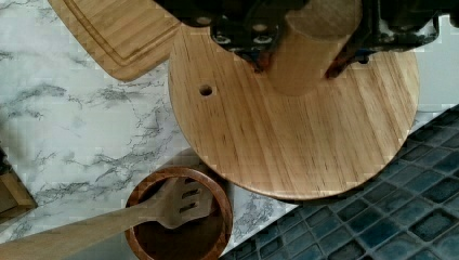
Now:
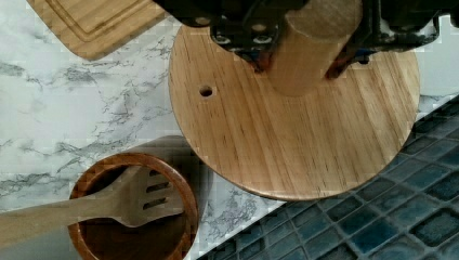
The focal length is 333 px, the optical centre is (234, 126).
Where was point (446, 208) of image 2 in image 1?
[439, 209]
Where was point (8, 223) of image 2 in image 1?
[90, 227]
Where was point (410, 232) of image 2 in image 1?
[409, 229]
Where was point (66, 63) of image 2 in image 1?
[103, 84]
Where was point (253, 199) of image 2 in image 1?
[270, 202]
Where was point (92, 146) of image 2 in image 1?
[127, 157]
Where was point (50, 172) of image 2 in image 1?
[89, 181]
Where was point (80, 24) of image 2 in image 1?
[117, 50]
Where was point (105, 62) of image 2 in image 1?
[138, 83]
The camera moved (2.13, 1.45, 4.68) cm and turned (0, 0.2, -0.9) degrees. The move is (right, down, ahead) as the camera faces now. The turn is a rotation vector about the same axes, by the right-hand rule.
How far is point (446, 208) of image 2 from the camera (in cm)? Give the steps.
In image 1: (439, 209)
Lens distortion: small
Corrected for the turn = (439, 209) rotated by (0, -0.2, 0.9) degrees = (436, 212)
Disparity in x = 436 - 446 = -10 px
Pixels from centre = 436 - 234 = 202 px
Depth = (focal length * move right - pixels from centre * move ahead) / disparity = (333 * 2.13 - 202 * 4.68) / (-10) = (709.29 - 945.36) / (-10) = -236.07 / (-10) = 23.6 cm
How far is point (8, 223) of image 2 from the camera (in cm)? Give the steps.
In image 1: (90, 227)
Lens distortion: small
Corrected for the turn = (90, 227) rotated by (0, -0.2, 0.9) degrees = (87, 225)
Disparity in x = 87 - 8 = 79 px
Pixels from centre = 87 - 234 = -147 px
Depth = (focal length * move right - pixels from centre * move ahead) / disparity = (333 * 2.13 - (-147) * 4.68) / 79 = (709.29 - (-687.96)) / 79 = 1397.25 / 79 = 17.7 cm
